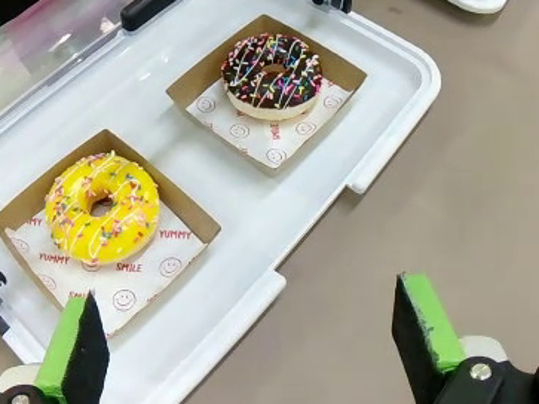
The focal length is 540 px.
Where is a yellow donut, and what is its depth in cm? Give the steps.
Position in the image: (109, 236)
Edges: (53, 234), (155, 183)
Size in the image = sqrt((155 - 53)^2 + (234 - 183)^2) = 114 px
True size ≈ 9.2 cm
Depth = focal length * true size / size in the image = 540 * 9.2 / 114 = 43.6 cm
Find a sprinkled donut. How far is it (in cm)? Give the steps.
Position in the image: (270, 73)
Edges: (221, 76), (321, 76)
Size in the image = 321 - 221 = 100 px
True size ≈ 9.1 cm
Depth = focal length * true size / size in the image = 540 * 9.1 / 100 = 49.1 cm
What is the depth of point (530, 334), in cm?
38.1
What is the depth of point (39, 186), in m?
0.43
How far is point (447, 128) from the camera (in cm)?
50.1
